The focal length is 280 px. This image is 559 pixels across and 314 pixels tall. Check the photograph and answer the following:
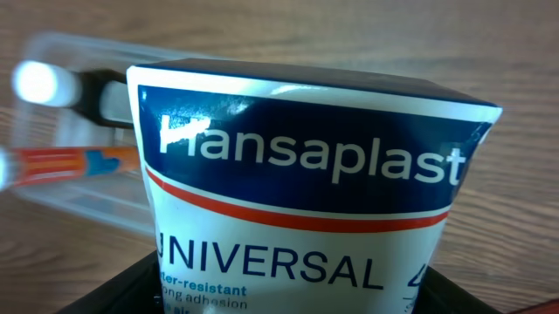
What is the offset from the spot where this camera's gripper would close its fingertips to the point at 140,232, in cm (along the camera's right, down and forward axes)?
(-15.5, 5.3, 22.6)

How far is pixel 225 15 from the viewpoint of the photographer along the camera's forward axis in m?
0.298

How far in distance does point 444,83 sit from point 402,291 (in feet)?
0.842

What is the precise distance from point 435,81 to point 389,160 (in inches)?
10.05

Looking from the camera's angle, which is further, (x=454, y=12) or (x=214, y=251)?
(x=454, y=12)

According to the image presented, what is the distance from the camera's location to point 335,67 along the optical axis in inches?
11.04

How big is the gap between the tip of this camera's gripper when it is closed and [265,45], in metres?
0.247

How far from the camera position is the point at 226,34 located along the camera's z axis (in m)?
0.299

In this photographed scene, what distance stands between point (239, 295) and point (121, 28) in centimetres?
35.3

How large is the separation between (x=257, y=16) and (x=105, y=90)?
0.536 feet

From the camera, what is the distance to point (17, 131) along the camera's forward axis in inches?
13.62

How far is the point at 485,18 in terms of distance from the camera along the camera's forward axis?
0.256 m

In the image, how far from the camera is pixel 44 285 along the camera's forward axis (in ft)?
1.129

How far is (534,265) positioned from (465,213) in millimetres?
73

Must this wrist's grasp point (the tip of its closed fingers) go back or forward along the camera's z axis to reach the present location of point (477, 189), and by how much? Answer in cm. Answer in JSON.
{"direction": "forward", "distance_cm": 16.6}

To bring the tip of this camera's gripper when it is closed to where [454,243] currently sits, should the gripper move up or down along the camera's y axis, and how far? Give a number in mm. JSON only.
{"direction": "down", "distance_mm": 48}

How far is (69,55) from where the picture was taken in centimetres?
33.2

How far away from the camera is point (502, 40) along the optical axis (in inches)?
10.01

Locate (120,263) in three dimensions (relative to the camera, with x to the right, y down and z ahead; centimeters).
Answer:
(-18.2, 12.6, 32.6)

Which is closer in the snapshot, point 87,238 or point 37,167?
point 37,167

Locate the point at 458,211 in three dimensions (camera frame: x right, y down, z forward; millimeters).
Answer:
(170, 52, 263)

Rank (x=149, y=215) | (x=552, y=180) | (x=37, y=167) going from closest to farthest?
(x=37, y=167), (x=552, y=180), (x=149, y=215)

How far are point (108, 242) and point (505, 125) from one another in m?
0.430

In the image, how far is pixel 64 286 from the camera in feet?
1.114

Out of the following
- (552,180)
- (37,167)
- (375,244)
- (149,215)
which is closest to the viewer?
(375,244)

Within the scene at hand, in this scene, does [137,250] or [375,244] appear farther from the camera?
[137,250]

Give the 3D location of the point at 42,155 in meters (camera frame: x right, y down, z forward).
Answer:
(-0.176, 0.000, 0.210)
